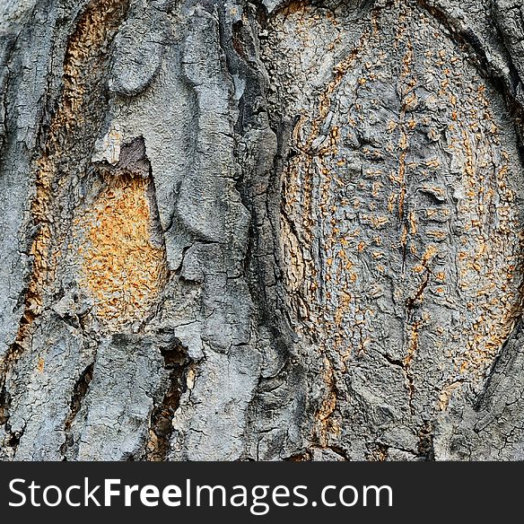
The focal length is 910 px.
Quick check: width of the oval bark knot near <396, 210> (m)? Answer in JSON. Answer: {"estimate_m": 0.101}
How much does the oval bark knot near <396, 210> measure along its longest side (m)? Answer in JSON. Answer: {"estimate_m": 0.175}
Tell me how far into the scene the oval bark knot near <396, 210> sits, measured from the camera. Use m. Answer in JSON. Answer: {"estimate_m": 0.379}
